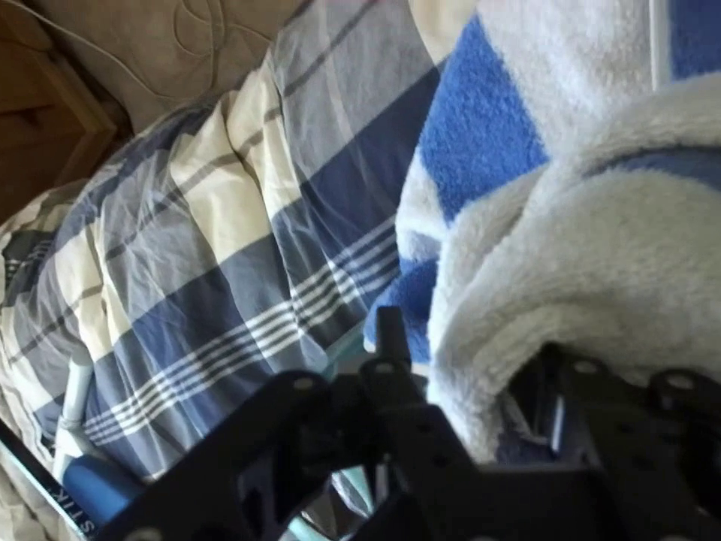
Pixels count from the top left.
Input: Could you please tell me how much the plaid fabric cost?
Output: Sorry, I can't tell its price.
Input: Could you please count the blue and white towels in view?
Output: There is one blue and white towel.
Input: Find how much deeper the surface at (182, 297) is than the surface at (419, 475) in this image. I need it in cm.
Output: 41.8
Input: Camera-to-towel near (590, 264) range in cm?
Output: 12.0
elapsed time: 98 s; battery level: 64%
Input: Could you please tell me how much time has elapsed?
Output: 98 seconds.
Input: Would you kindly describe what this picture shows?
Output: A black gripper is at a blue and white towel, beside rumpled plaid fabric in blue, grey and cream, with a wooden piece of furniture and a thin cable in the background.
